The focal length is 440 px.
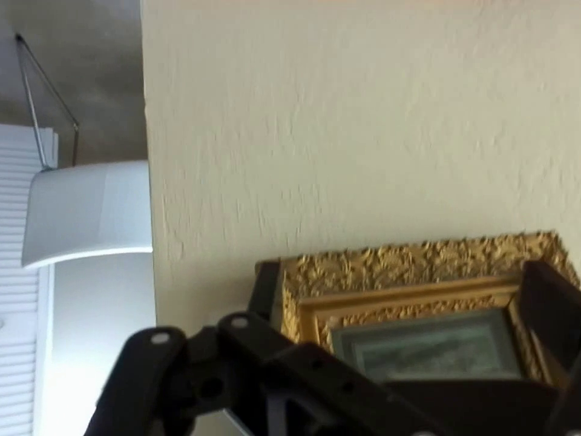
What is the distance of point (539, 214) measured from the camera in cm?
47.6

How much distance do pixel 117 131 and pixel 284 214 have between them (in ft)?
5.834

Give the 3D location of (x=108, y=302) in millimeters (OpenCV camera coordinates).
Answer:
(-744, 347, 1874)

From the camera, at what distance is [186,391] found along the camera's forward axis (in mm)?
112

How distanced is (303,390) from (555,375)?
0.411 meters

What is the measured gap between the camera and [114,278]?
1.928 meters

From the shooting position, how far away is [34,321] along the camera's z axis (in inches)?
65.54

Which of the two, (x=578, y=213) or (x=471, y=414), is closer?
(x=471, y=414)

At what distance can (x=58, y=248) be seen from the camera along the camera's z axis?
4.351 ft

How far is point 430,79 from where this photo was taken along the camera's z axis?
0.507 meters

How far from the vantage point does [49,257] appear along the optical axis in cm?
131.3

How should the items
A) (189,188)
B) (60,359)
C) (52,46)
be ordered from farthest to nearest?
(60,359), (52,46), (189,188)

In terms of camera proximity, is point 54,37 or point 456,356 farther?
point 54,37

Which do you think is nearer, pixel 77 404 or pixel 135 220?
pixel 135 220

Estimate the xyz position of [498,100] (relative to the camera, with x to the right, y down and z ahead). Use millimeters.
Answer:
(244, -138, 506)

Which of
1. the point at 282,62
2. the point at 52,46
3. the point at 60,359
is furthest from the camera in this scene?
the point at 60,359

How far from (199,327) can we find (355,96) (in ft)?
0.972

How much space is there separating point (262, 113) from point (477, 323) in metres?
0.309

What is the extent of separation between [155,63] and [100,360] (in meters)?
1.567

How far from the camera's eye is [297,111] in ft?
1.614

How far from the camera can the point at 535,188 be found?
48.2 cm

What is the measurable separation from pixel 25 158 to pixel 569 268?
80.34 inches

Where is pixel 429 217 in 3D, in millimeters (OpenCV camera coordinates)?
(149, 0, 468)
